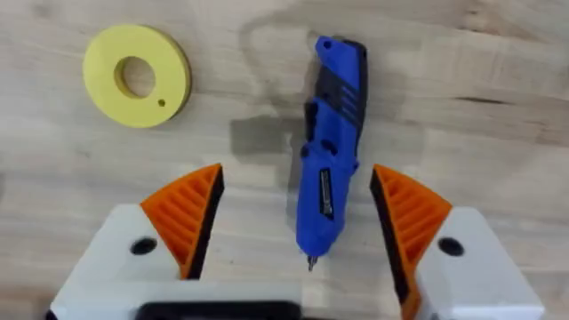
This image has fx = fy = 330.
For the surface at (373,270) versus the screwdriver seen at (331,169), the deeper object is the surface at (373,270).
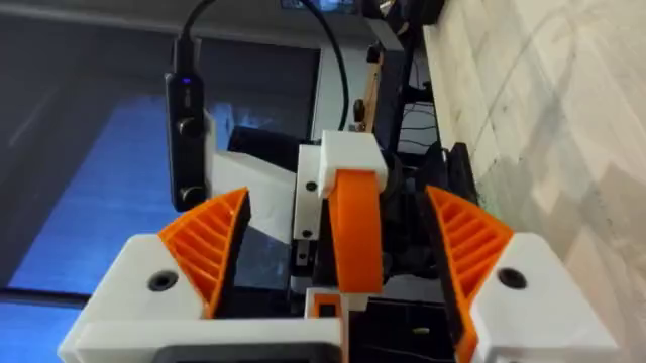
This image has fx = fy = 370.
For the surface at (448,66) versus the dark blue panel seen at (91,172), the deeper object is the dark blue panel seen at (91,172).
